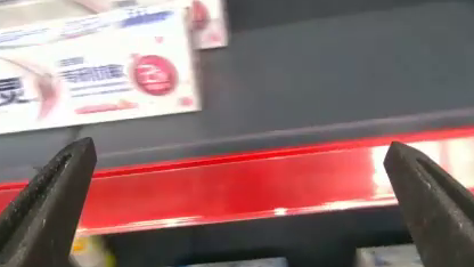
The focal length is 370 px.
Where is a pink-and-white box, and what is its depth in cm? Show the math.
Pixel: (100, 67)
Endpoints: (38, 24), (50, 127)
Apparent span = √((50 − 38)² + (127 − 24)²) = 104 px
Actual span ≈ 7.0 cm
Depth = focal length × actual span / apparent span = 370 × 7.0 / 104 = 24.9 cm
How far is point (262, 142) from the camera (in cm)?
21.9
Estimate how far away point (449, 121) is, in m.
0.208
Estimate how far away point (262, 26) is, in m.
0.328
